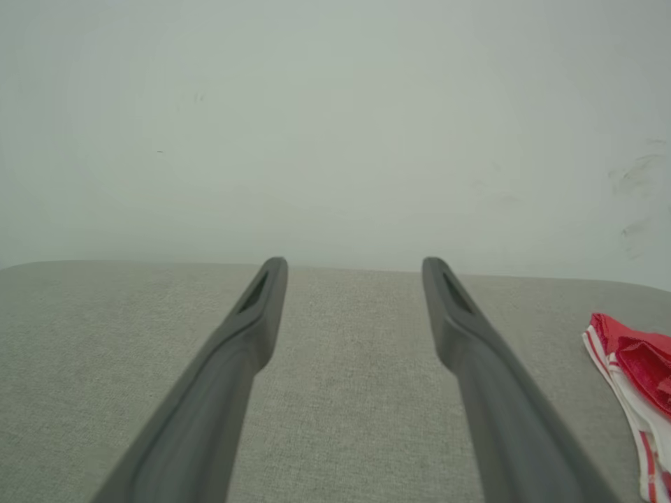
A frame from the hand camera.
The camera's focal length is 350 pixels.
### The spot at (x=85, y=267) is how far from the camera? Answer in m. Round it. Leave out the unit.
0.58

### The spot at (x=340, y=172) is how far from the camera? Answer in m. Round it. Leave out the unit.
0.61

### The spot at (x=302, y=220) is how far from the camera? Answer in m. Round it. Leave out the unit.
0.66

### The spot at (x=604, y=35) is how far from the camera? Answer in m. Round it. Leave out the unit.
0.45

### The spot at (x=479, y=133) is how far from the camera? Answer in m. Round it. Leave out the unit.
0.54

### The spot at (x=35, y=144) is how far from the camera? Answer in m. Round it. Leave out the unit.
0.74

